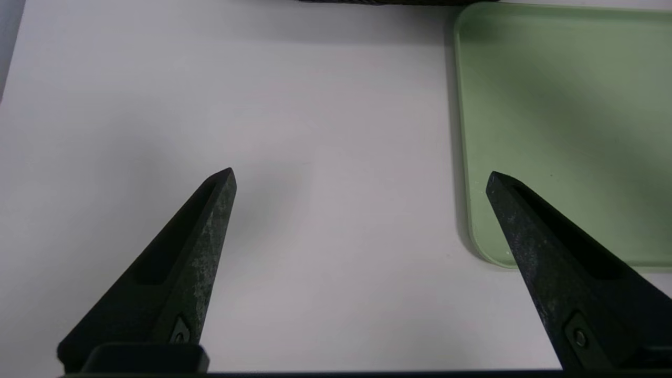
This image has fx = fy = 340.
(1) Going by depth from the camera, is the spot at [401, 156] the nearer one relative to the spot at [537, 217]?
A. No
B. Yes
Solution: A
(2) Let me know the depth of the pale green tray at [567, 105].
A. 0.34 meters
B. 0.17 meters
Solution: A
(3) depth of the spot at [645, 188]
A. 0.32 meters
B. 0.66 meters
C. 0.15 meters
Solution: A
(4) Tell me if the spot at [113, 314] is nearer to the camera than 0.04 meters.
A. No
B. Yes
Solution: A
(5) Give an estimate of the distance between the pale green tray at [567, 105] and the spot at [537, 217].
A. 0.17 meters
B. 0.31 meters
C. 0.09 meters
D. 0.05 meters
Solution: B
